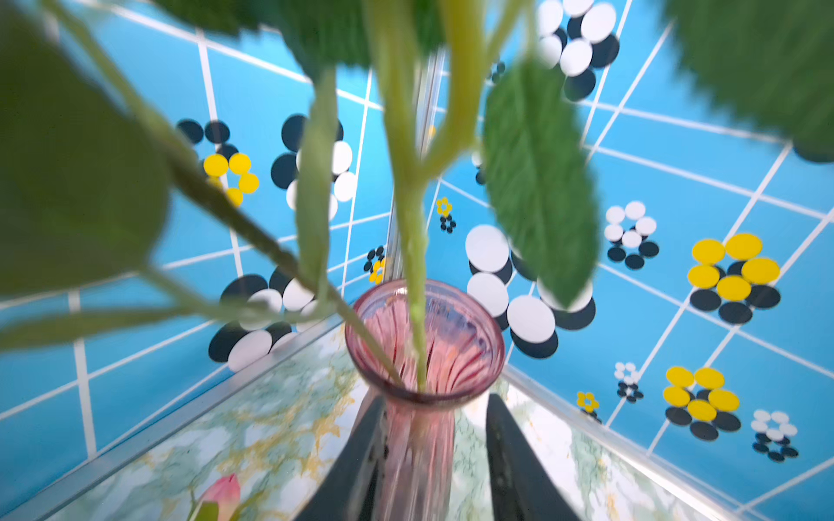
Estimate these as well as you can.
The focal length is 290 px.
How far in the gripper's pointing direction does the ribbed pink vase at pixel (476, 335) lie beyond the fingertips? -> 0.082 m.
quick check: the ribbed pink vase at pixel (476, 335) left or right of the tool tip -> Right.
